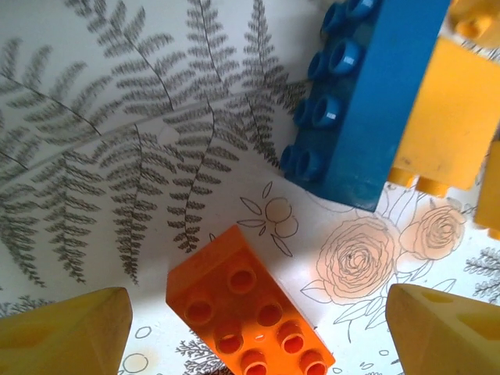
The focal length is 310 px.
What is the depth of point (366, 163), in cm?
8.6
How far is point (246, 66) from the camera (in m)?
0.10
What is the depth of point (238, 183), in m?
0.11
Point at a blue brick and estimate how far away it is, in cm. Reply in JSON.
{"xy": [367, 73], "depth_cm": 8.1}
